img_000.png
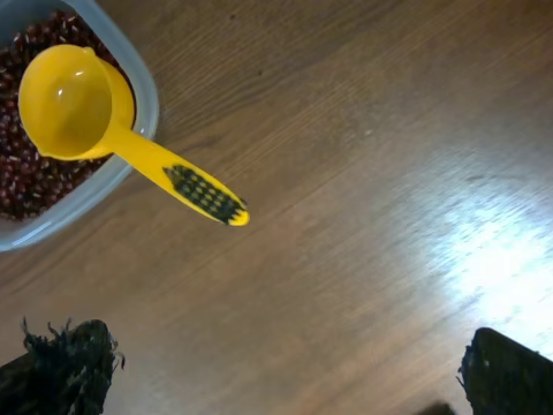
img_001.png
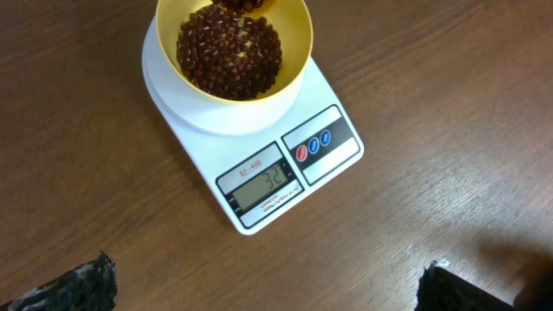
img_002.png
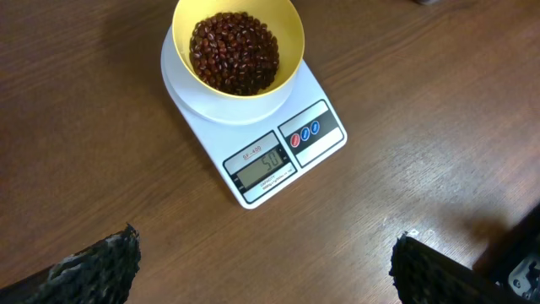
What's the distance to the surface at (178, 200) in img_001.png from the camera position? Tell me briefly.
Roughly 30.5 centimeters.

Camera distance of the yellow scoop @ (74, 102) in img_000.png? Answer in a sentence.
I'd estimate 23.5 centimeters.

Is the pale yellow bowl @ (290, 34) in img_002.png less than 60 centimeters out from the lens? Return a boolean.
True

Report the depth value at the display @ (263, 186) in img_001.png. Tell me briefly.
30.6 centimeters, roughly.

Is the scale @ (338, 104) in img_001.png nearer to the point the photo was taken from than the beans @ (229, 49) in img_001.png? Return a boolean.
False

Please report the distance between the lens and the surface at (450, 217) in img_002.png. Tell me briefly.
Around 37.2 centimeters.

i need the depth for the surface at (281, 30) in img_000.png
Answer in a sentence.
The surface at (281, 30) in img_000.png sits about 27.1 centimeters away.

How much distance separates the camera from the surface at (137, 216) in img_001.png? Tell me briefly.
29.4 centimeters.

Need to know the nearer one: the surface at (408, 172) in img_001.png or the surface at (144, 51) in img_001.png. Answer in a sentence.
It's the surface at (144, 51) in img_001.png.

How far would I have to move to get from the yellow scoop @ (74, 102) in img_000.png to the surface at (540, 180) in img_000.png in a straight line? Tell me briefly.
Roughly 34.6 centimeters in a straight line.

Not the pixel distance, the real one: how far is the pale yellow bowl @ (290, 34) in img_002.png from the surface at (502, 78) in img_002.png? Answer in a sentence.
That's roughly 36.8 centimeters.

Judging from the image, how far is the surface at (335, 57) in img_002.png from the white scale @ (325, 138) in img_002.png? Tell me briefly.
Straight line: 11.6 centimeters.

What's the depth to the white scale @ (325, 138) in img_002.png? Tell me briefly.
32.6 centimeters.

